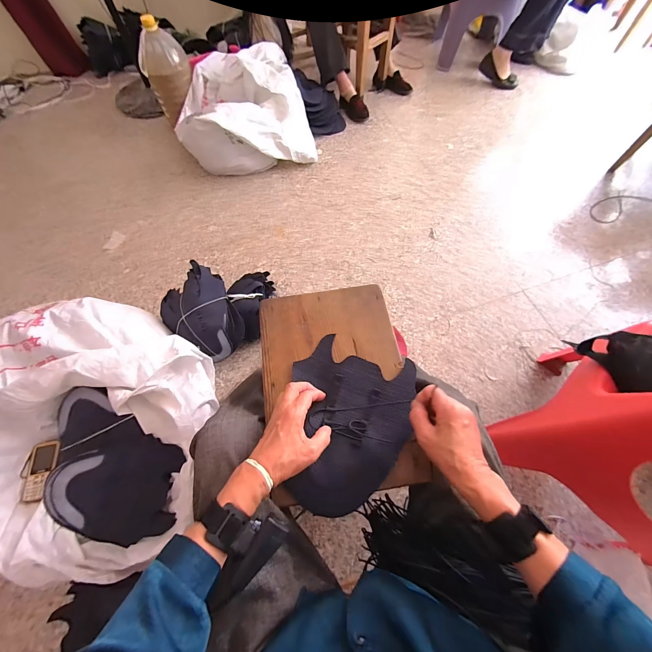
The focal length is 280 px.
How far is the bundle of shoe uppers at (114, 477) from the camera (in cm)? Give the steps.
Edge pixels: (105, 390), (79, 535)
Actual size: about 33.6 cm
Size in the image = sqrt((105 - 79)^2 + (535 - 390)^2) = 147 px
Distance = focal length * actual size / size in the image = 280 * 33.6 / 147 = 64.0 cm
